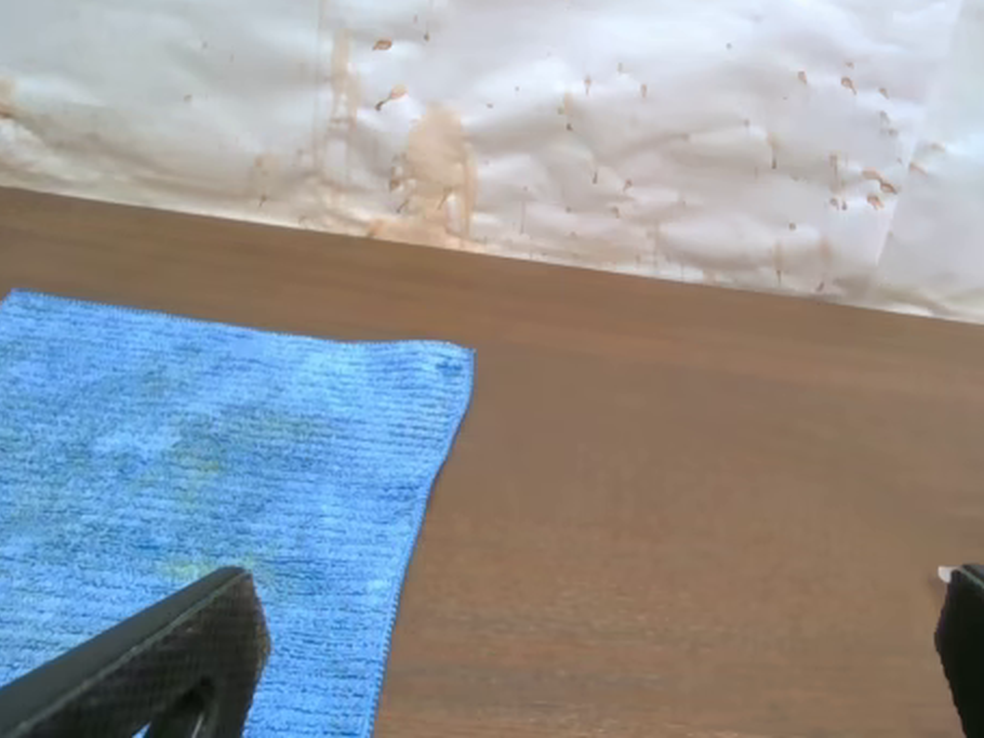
end effector approach distance the cloth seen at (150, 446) (mm):
207
the cloth left-right relation to gripper:
left
